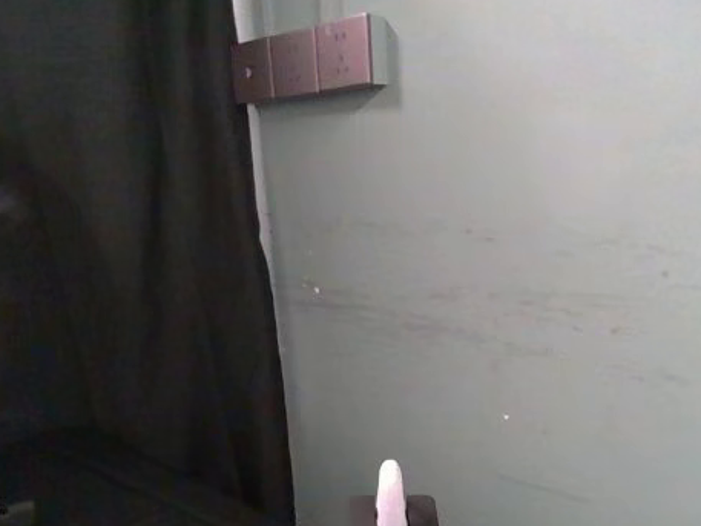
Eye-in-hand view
From the look of it, the handle at pixel (388, 508) is 15cm from the camera.
The spot at pixel (401, 147) lies at roughly 83cm from the camera.
From where the picture was taken, the spot at pixel (290, 408) is about 107cm away.
In camera coordinates, the spot at pixel (149, 128) has a depth of 92cm.
The spot at pixel (105, 302) sits 93cm from the camera.
The distance between the camera and the spot at pixel (598, 494) comes out to 74cm.
From where the picture was taken, the spot at pixel (368, 17) is about 78cm away.
Seen from the camera, the spot at pixel (614, 166) lies at a depth of 66cm.
